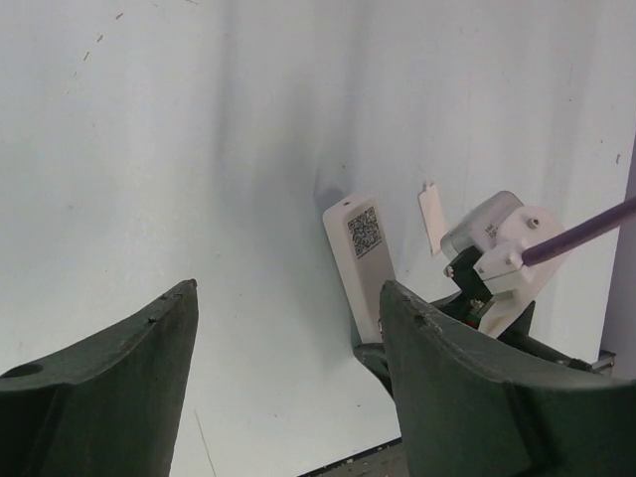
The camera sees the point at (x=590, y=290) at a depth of 0.646 m.
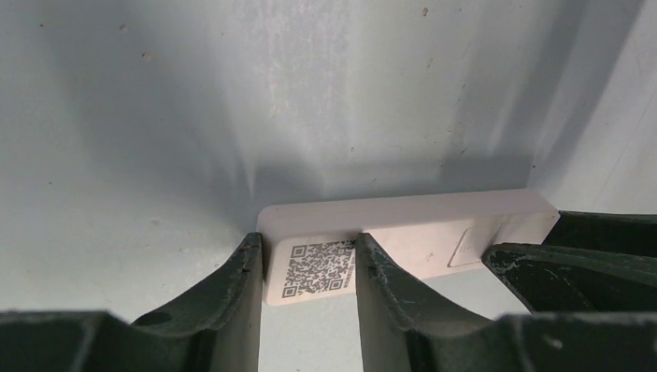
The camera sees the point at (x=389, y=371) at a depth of 0.084 m.
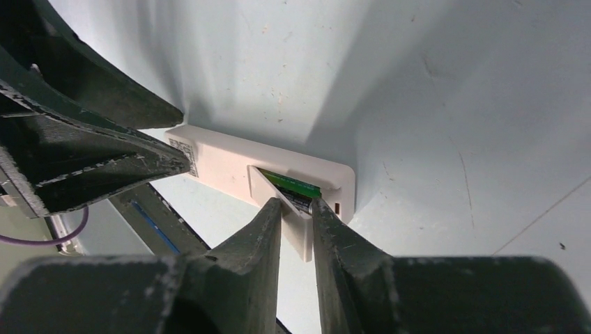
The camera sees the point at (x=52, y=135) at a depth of 0.148 m.
